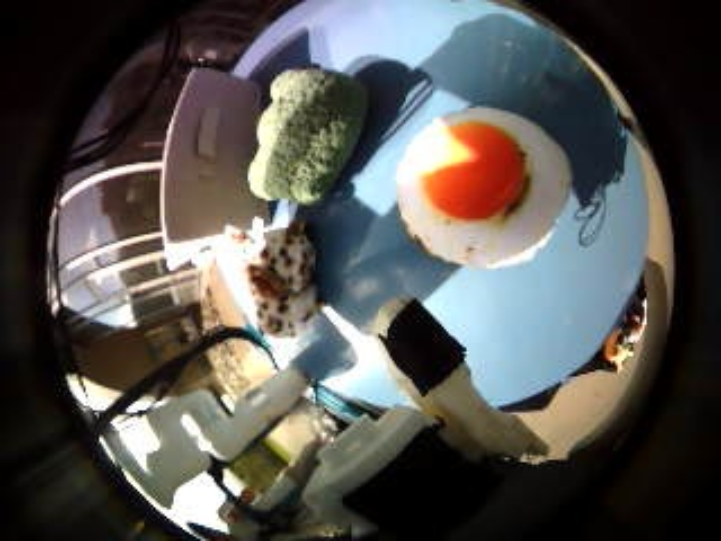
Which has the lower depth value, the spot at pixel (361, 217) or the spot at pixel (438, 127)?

The spot at pixel (438, 127)

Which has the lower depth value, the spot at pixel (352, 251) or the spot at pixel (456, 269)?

The spot at pixel (456, 269)

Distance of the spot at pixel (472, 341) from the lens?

About 14.9 cm

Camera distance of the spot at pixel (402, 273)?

About 17.1 cm

